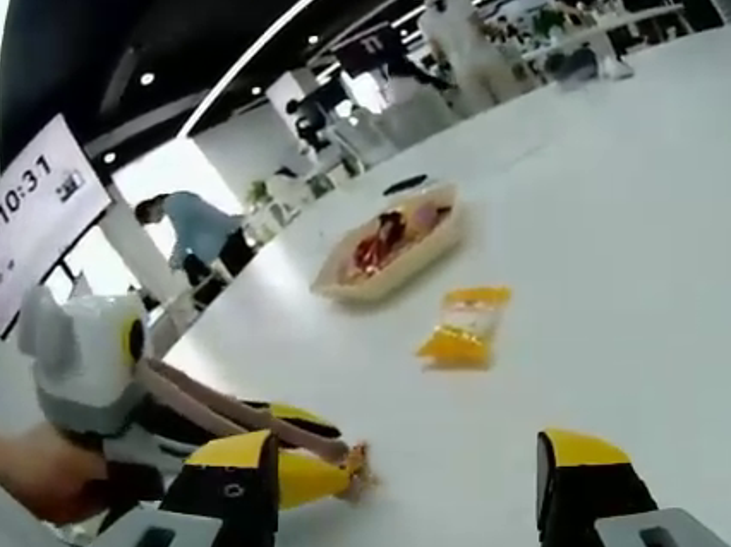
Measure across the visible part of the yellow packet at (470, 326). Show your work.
Physical span ≈ 4.0 cm
Edge pixels: (439, 317), (493, 334)
Span in pixels = √((493 - 439)² + (334 - 317)²) = 57 px
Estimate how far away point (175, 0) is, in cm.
211.8
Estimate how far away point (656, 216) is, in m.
0.23
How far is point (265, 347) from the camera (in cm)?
45.4
